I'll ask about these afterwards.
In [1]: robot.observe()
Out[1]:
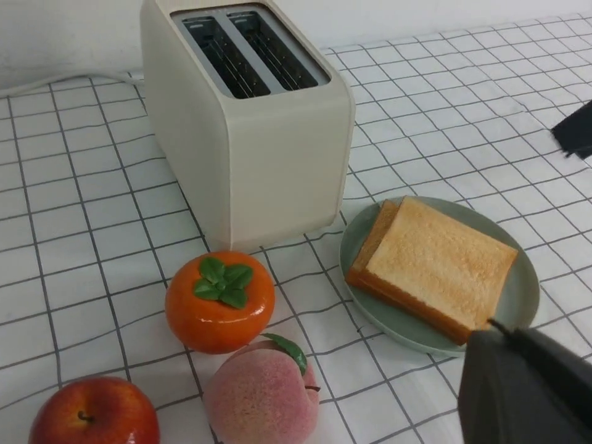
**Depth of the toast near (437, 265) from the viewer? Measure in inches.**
18.9 in

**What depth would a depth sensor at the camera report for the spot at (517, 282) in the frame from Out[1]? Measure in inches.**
20.2 in

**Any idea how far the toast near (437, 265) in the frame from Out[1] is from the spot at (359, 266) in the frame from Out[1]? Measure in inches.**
2.6 in

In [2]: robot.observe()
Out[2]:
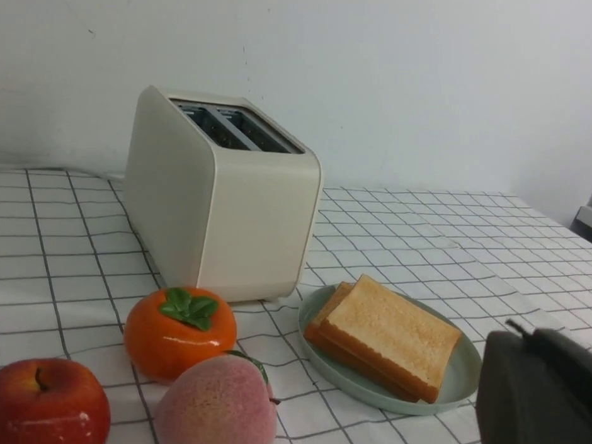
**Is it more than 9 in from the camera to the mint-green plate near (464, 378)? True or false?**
true

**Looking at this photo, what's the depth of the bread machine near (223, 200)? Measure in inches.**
18.6 in

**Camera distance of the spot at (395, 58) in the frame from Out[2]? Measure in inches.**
35.3 in

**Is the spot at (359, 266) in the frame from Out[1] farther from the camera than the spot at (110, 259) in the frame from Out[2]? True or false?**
false

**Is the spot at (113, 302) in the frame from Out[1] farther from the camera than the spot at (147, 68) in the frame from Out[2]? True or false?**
false

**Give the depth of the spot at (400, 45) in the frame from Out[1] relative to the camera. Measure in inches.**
33.5 in

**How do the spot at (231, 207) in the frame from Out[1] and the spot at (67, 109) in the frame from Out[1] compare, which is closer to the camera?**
the spot at (231, 207) in the frame from Out[1]

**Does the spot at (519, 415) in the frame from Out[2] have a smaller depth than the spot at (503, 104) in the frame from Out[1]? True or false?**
true

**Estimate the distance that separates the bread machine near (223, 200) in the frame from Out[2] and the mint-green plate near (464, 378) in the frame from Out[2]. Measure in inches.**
11.1 in

